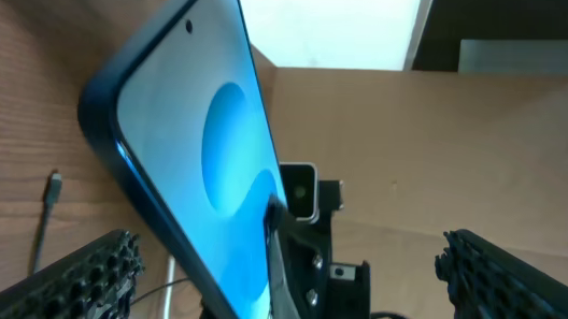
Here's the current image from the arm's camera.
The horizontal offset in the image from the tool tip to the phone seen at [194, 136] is 2 centimeters left.
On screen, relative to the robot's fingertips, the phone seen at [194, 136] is higher.
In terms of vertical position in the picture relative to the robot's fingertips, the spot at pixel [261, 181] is further up.
